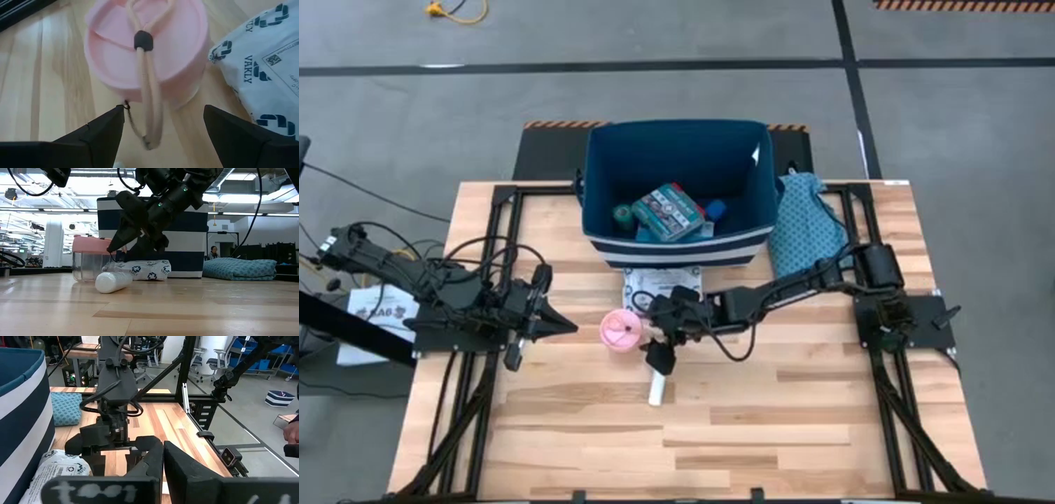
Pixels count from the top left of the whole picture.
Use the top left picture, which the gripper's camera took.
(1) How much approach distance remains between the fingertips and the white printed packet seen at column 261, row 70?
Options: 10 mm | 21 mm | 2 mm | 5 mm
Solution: 21 mm
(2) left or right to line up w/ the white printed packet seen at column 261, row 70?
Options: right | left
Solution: right
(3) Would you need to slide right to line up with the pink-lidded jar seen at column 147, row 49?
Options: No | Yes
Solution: No
